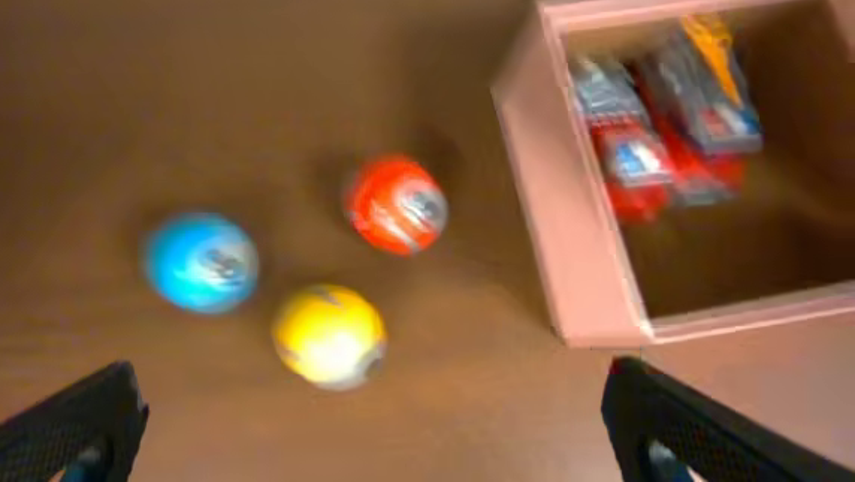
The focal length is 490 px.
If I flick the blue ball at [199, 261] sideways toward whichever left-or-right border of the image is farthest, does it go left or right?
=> Right
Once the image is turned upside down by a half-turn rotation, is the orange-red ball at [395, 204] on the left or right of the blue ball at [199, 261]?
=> Left
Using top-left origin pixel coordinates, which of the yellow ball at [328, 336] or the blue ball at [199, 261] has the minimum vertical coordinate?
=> The blue ball
